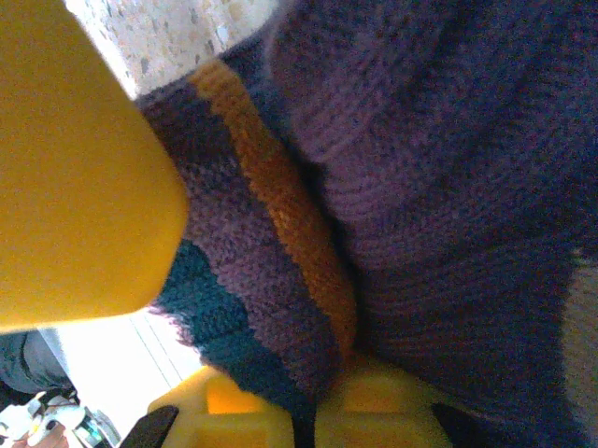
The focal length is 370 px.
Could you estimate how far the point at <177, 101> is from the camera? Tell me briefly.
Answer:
Looks like 1.8 inches.
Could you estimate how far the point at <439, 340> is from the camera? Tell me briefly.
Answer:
Looks like 2.5 inches.
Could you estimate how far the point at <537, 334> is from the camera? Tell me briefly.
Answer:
Looks like 2.2 inches.
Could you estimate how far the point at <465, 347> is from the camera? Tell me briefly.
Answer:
Looks like 2.4 inches.
